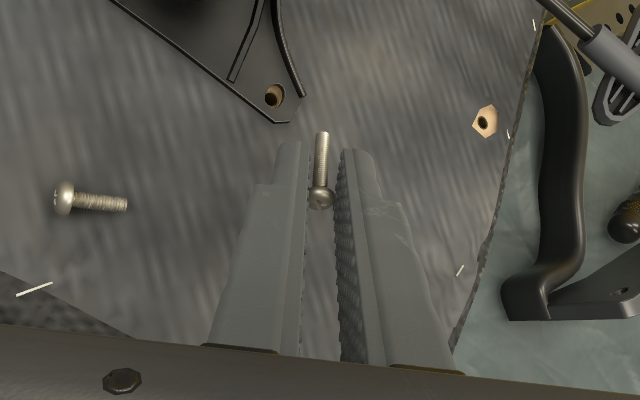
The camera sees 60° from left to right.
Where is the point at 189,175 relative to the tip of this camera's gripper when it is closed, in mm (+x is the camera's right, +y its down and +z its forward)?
(-53, 0, 14)

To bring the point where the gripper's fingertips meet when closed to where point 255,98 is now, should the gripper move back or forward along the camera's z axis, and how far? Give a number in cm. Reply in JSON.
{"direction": "forward", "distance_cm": 3.3}

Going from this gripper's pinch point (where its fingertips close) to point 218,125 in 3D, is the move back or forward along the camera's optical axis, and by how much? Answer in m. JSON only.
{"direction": "forward", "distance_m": 0.025}

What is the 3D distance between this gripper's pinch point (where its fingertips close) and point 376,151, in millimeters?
72

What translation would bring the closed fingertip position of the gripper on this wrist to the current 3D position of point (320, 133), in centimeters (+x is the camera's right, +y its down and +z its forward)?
(-0.1, -1.7, 1.5)

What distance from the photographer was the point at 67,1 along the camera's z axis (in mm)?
212

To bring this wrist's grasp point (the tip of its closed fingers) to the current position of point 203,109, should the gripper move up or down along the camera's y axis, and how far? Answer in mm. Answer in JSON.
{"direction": "up", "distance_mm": 28}

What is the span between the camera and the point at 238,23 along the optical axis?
0.803ft

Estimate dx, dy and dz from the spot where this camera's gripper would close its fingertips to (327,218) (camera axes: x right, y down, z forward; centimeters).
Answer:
(0.3, 1.8, 4.3)

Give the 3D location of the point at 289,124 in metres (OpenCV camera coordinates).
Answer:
(-0.014, -0.034, 0.251)

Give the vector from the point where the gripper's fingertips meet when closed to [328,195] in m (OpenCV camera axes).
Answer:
(0.002, 0.008, -0.004)

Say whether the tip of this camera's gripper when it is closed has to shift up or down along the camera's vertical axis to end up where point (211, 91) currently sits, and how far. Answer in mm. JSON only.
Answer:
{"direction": "up", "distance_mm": 37}

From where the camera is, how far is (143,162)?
0.214 meters

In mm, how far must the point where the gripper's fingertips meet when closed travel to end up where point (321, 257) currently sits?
51

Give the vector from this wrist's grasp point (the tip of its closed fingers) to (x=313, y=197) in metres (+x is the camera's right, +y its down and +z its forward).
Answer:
(-0.003, 0.009, -0.005)

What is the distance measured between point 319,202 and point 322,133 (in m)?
0.031

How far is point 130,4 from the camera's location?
8.71 inches

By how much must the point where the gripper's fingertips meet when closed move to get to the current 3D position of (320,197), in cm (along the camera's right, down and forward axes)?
(-0.1, 0.9, -0.5)
